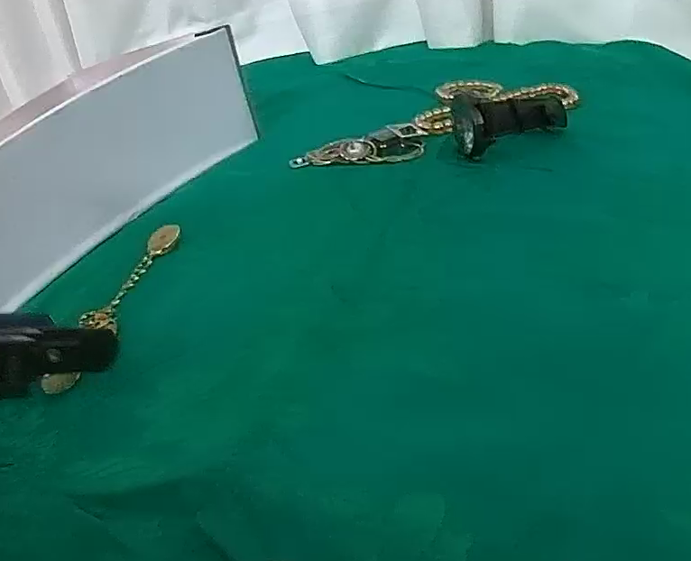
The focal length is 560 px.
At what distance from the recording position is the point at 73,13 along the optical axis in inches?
29.43

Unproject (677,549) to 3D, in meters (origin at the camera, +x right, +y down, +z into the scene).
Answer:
(0.085, 0.065, 0.111)

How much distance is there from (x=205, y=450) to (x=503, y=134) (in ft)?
0.845

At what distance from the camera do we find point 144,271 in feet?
1.001

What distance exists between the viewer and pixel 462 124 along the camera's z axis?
0.327 meters

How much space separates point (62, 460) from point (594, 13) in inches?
24.49

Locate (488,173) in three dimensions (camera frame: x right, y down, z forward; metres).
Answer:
(0.077, -0.062, 0.301)

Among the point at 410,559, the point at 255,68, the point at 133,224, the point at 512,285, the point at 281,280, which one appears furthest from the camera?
the point at 255,68

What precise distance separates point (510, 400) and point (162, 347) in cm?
15.1

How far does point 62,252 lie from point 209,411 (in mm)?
222

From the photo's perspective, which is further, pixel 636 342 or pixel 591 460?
pixel 636 342

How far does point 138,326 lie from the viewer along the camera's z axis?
257mm

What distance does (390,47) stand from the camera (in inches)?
25.38

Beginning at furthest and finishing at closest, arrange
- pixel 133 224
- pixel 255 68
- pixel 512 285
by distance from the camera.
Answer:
pixel 255 68 > pixel 133 224 > pixel 512 285

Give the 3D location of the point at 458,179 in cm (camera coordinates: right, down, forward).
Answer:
(6.1, -5.8, 30.3)

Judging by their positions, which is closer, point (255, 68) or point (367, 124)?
point (367, 124)

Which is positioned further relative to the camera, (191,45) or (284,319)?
(191,45)

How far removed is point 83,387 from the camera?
0.228 metres

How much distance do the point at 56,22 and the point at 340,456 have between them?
3.160ft

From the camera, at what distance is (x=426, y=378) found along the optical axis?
0.183m

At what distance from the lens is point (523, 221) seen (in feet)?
0.825

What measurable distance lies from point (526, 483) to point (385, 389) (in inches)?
2.35

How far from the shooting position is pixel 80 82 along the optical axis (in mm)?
589
